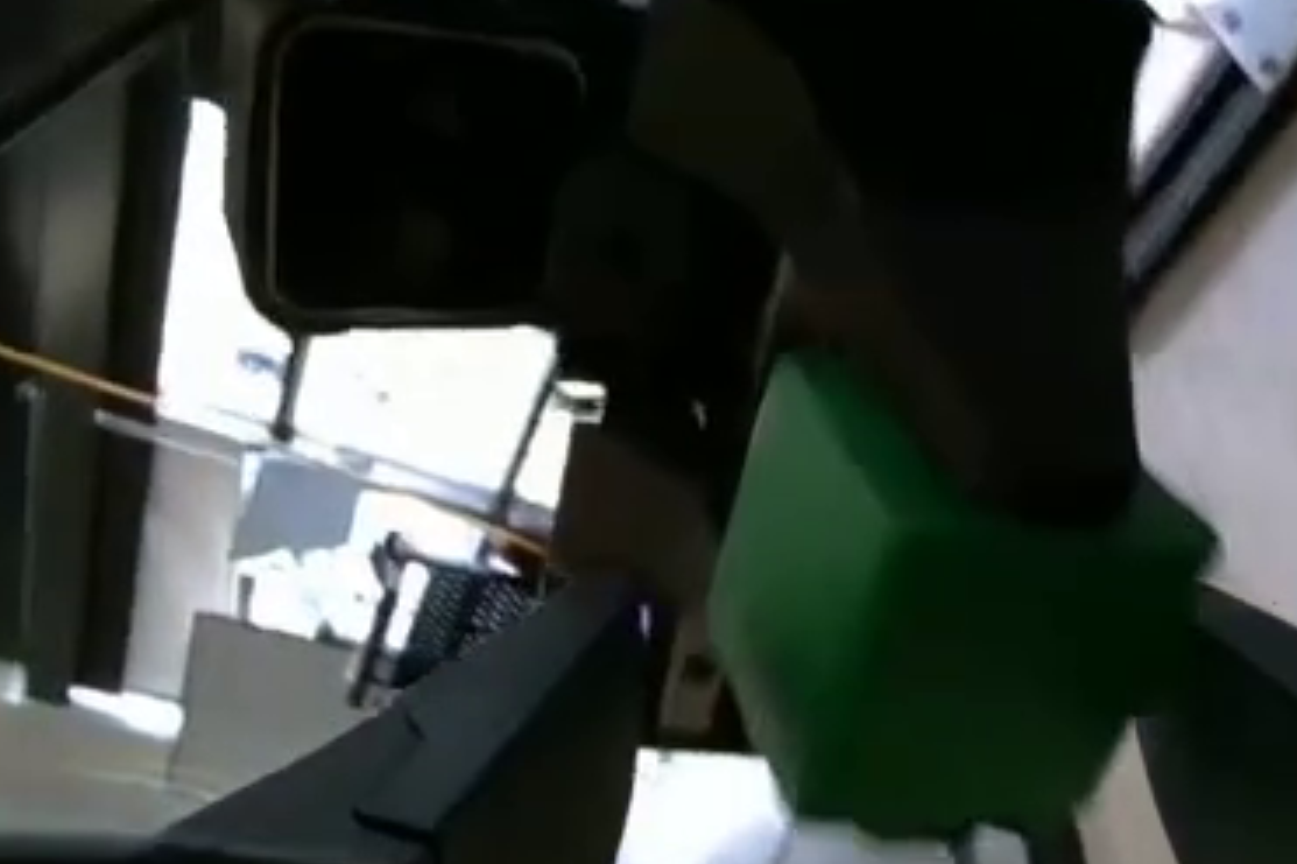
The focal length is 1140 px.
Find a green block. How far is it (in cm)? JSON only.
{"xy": [956, 638], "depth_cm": 8.8}
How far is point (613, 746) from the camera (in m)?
0.095
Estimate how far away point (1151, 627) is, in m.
0.089
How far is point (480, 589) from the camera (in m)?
2.429
